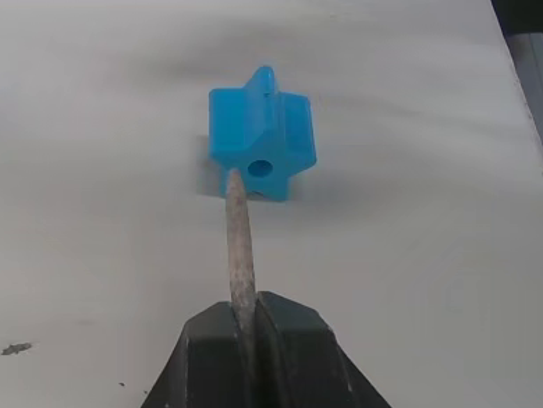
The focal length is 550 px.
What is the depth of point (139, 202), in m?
0.171
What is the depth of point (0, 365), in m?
0.136
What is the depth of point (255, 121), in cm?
15.9
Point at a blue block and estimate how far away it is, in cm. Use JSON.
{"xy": [259, 124], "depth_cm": 15.6}
